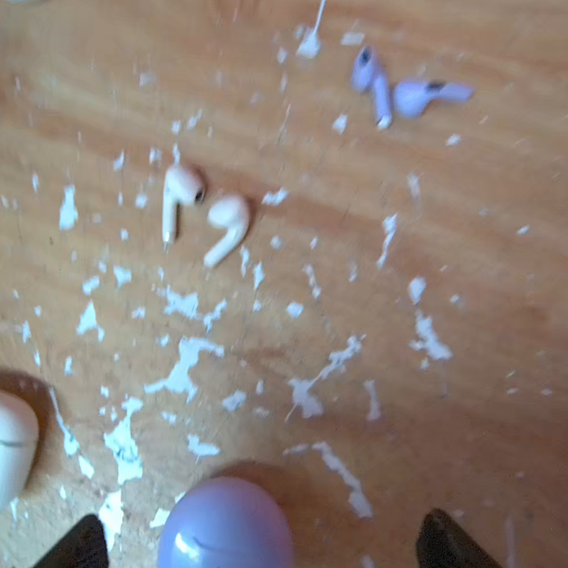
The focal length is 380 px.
<question>Wiping the photo from its left edge toward its right edge, which gets reached sooner, the pale lavender earbud at [417, 93] or the white earbud at [230, 212]?</question>
<answer>the white earbud</answer>
<question>If the white earbud at [230, 212] had been mistakenly moved to exactly where the pale lavender earbud at [417, 93] is, which way would it need to go back in the image, right or left?</question>
<answer>left</answer>
<question>Cropping in from just one edge, from which edge, bottom or top, would the pale lavender earbud at [417, 93] survive longer than the white earbud at [230, 212]?</question>
<answer>bottom</answer>
<question>If this photo were rotated 180 degrees, which would then sit nearer the top edge, the pale lavender earbud at [417, 93] or the white earbud at [230, 212]?</question>
<answer>the white earbud</answer>
